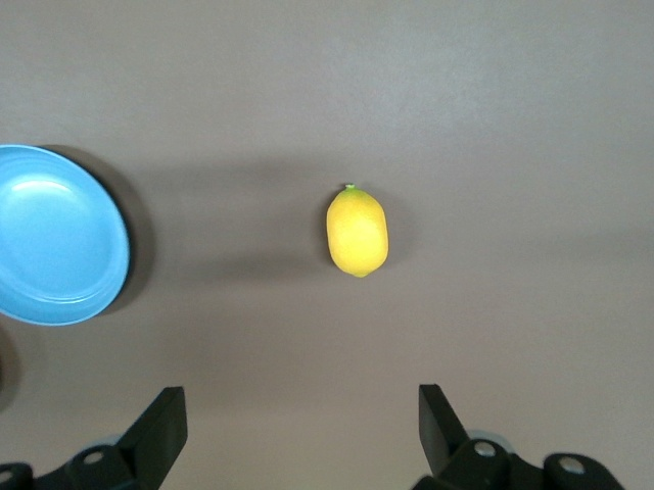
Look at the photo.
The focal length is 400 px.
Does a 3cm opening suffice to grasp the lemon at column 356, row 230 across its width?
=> No.
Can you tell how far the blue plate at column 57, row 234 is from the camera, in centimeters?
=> About 42.3cm.
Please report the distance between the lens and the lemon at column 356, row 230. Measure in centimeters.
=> About 36.5cm.
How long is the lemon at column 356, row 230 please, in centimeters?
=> About 9.4cm.
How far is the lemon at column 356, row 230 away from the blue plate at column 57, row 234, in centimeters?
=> About 32.3cm.
